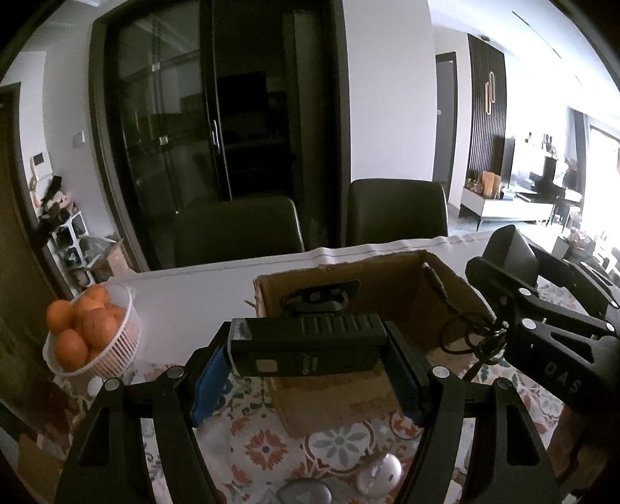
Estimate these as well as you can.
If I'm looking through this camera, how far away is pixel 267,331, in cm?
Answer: 10.1 cm
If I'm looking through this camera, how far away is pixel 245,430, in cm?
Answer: 25.0 cm
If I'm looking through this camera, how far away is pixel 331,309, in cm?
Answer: 12.8 cm
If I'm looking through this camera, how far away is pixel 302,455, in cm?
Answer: 22.1 cm
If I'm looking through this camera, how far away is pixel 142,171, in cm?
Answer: 119.3 cm
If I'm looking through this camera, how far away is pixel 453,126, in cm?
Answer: 216.2 cm
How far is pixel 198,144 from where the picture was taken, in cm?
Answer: 118.4 cm
